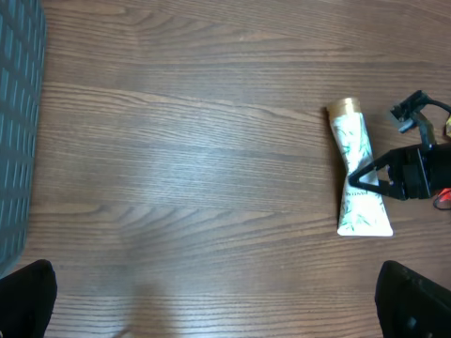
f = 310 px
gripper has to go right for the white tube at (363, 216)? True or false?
true
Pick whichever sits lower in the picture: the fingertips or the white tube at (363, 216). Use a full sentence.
In the picture, the fingertips appear lower than the white tube at (363, 216).
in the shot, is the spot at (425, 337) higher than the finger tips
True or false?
False.
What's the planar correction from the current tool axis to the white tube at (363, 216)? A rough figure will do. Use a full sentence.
To line the gripper up with the white tube at (363, 216) in its own frame, it should move 23cm right and 19cm down.
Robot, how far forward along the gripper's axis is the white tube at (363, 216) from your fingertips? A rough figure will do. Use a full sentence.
The approach-axis offset between the TCP and the white tube at (363, 216) is 31cm.
